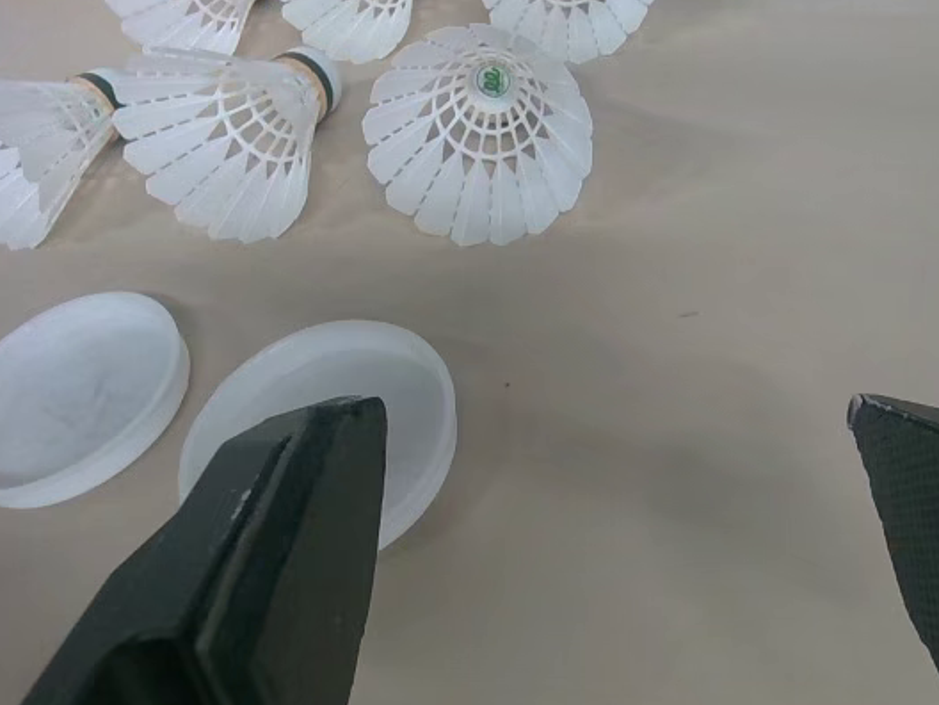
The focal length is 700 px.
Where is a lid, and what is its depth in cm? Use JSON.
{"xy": [80, 390], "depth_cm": 18.2}
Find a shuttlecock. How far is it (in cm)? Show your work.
Location: (481, 123)
Endpoints: (365, 135), (591, 135)
Size in the image = 591 - 365 = 226 px
Physical size ~ 6.6 cm
Distance = focal length * physical size / size in the image = 700 * 6.6 / 226 = 20.4 cm
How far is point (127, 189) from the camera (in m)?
0.233
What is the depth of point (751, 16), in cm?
22.7
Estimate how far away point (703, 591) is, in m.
0.112
